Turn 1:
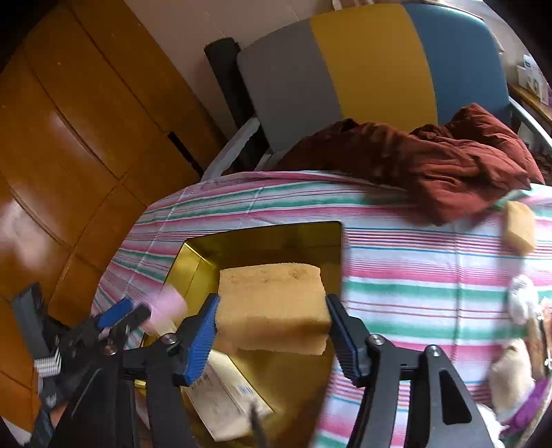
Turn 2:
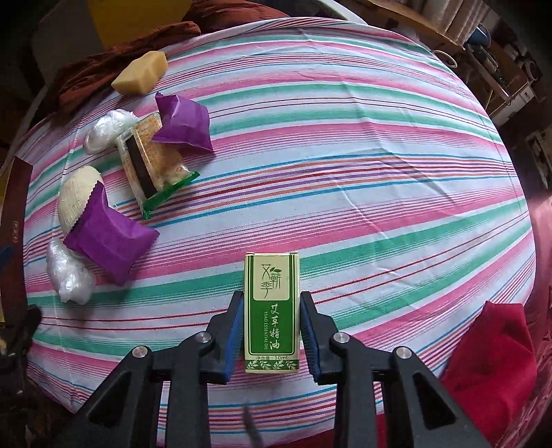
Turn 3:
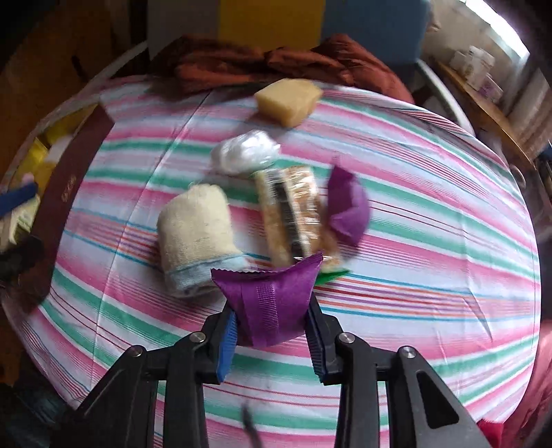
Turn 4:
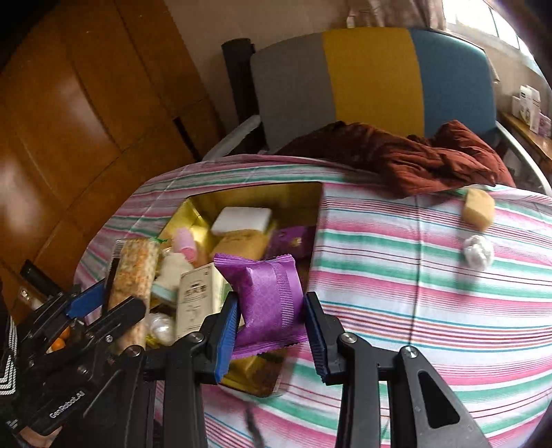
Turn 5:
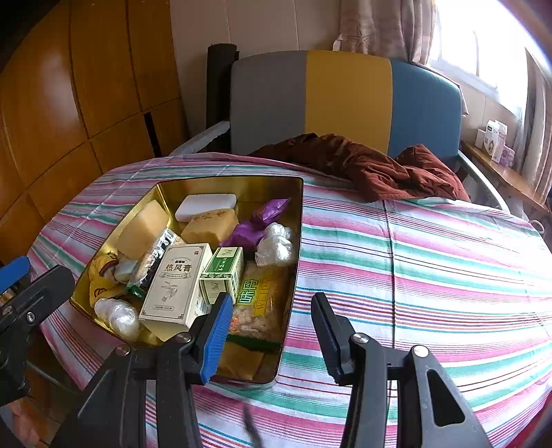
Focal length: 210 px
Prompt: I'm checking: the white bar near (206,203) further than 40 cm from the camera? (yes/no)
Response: No

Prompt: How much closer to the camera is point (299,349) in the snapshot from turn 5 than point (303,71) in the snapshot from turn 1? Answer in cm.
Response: 43.1 cm

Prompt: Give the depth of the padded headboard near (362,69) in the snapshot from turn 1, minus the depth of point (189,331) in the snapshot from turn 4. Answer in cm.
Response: 31.8 cm

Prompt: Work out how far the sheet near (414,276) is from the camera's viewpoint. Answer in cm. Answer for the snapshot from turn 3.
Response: Approx. 16.5 cm

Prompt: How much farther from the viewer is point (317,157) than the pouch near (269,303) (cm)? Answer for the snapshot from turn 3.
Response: Approx. 10.3 cm

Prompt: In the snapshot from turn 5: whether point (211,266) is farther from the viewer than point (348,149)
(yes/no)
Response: No

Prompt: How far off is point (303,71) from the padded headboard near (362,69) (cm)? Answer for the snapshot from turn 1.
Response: Approx. 23.1 cm

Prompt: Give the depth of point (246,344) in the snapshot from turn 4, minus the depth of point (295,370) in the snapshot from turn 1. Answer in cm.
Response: -9.8 cm

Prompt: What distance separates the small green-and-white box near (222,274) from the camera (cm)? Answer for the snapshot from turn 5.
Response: Approx. 19.8 cm

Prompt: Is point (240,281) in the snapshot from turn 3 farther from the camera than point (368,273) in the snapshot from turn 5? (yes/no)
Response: No

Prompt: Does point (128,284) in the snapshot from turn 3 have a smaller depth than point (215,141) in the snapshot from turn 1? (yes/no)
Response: Yes

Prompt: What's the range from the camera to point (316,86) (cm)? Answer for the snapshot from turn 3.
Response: Approx. 24.2 cm

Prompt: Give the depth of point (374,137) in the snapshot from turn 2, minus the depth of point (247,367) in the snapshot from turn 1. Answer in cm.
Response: -5.3 cm

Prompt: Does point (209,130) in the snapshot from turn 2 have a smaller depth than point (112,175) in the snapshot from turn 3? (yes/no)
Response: Yes

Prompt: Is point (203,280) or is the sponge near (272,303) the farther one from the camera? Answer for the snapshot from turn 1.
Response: Point (203,280)

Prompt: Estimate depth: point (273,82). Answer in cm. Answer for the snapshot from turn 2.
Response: Approx. 18.7 cm

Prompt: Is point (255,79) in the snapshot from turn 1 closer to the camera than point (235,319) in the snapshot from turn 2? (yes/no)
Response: No

